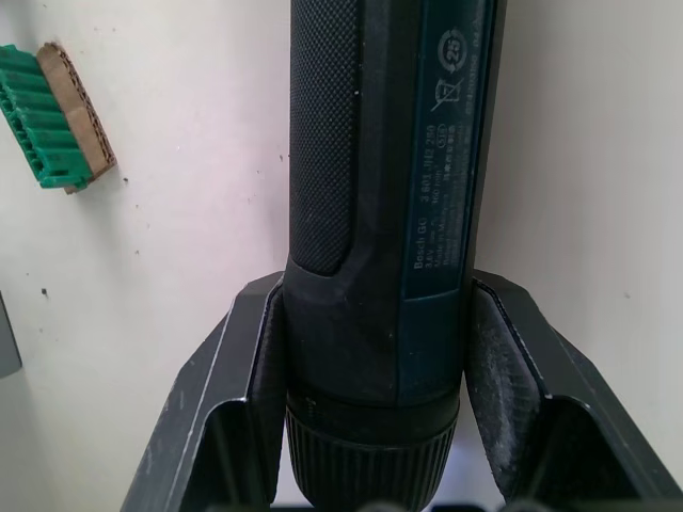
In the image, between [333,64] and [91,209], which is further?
[91,209]

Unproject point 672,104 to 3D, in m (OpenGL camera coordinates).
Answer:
(0.063, 0.029, -0.079)

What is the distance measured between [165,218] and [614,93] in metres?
0.12

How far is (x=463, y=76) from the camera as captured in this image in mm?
62

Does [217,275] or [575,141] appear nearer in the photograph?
[575,141]

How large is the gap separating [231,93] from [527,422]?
0.10 m

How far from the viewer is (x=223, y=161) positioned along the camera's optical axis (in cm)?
11.3

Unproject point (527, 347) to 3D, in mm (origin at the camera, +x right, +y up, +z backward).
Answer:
(29, -14, -64)

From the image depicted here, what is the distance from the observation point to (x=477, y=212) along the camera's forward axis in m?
0.07

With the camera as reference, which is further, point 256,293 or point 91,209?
point 91,209

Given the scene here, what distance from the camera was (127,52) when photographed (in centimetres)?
11.7

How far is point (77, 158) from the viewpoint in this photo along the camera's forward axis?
0.13m

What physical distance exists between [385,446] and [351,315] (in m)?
0.03

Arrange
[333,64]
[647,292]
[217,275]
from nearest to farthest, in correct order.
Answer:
[333,64] < [647,292] < [217,275]

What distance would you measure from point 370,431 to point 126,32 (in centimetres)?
12.1

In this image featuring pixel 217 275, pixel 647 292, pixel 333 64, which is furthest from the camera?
pixel 217 275

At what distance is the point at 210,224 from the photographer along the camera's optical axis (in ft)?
0.40

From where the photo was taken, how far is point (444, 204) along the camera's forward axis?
66mm

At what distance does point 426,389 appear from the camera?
76mm

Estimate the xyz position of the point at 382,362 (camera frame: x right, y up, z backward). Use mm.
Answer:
(7, -19, -72)

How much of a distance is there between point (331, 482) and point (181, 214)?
84mm

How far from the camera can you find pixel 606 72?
0.263 ft

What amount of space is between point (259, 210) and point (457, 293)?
0.06 metres
